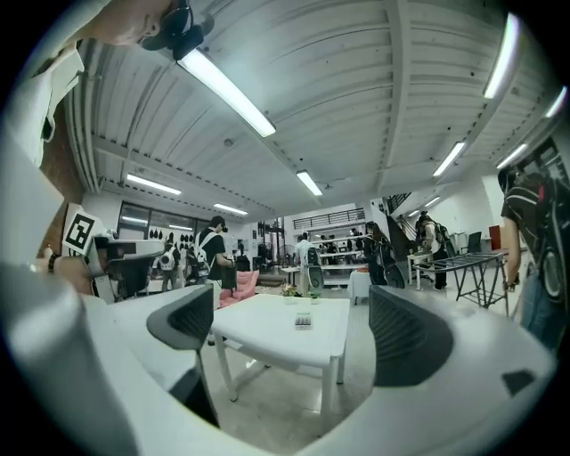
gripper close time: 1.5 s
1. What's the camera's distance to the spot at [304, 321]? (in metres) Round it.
0.6 m.
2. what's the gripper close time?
The gripper close time is 1.5 s.
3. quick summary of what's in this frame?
A fisheye view of a busy indoor workspace with a white table in front, people wearing backpacks, shelves at the back and bright strip lights on the ceiling.
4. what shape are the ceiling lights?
long, straight tubes or bars
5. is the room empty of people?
No, there are several people in it.
